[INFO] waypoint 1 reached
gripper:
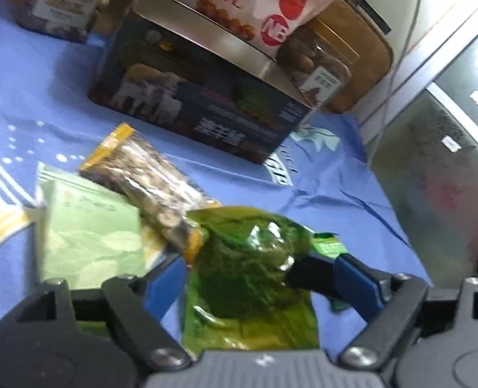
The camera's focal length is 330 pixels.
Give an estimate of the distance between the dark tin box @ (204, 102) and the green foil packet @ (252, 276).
about 18.2 centimetres

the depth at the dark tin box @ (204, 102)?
about 27.9 centimetres

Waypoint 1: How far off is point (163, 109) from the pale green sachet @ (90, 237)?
about 16.1 centimetres

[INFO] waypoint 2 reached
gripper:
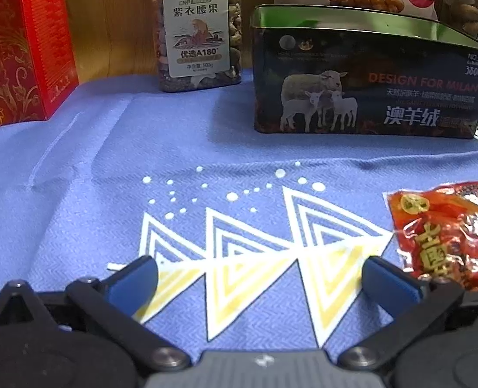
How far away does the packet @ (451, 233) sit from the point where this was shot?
about 14.1 centimetres

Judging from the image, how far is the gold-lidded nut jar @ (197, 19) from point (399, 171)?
about 23.3 centimetres

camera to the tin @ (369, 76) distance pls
about 21.3 centimetres

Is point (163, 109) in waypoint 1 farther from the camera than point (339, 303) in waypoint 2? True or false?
true

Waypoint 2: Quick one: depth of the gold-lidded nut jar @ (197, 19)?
about 28.4 centimetres

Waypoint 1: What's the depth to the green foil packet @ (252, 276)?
about 14.8 centimetres

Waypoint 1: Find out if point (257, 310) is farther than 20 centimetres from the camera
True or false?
false

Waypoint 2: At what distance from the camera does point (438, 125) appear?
about 23.2 centimetres

